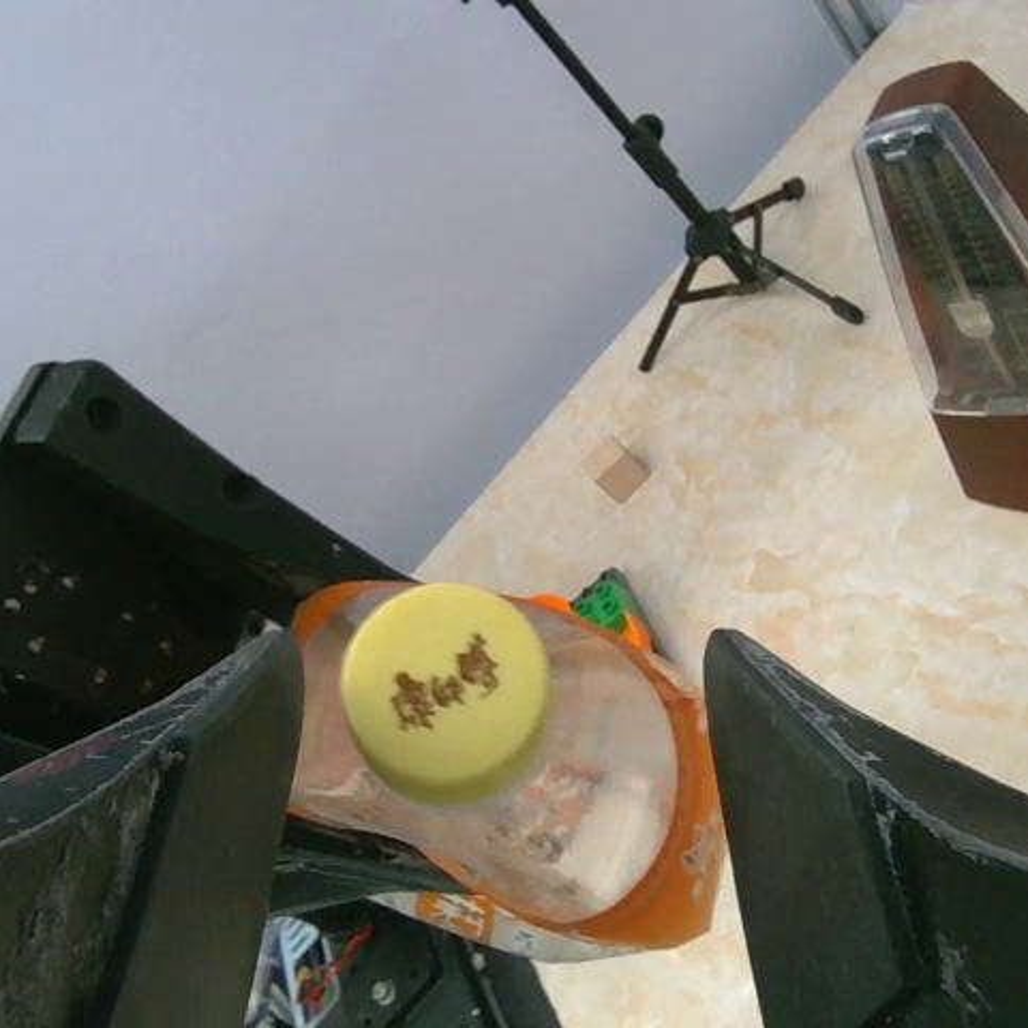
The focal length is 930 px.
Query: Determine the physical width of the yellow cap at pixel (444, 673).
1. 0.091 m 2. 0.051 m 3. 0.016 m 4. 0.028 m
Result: 4
